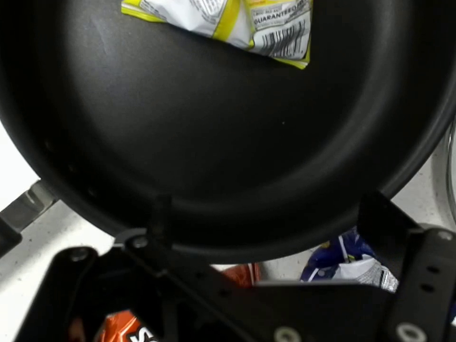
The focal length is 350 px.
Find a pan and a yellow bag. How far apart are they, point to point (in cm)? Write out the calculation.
Pan: pixel (150, 114), depth ≈ 24.8 cm
Yellow bag: pixel (264, 26), depth ≈ 20.4 cm
Offset across the image ≈ 8.6 cm
Depth offset = 24.8 - 20.4 = 4.4 cm
Straight-line distance = √(offset across the image² + depth offset²) = √(8.6² + 4.4²) = 9.7 cm
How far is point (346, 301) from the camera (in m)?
0.09
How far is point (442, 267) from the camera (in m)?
0.09
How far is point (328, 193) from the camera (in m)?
0.25
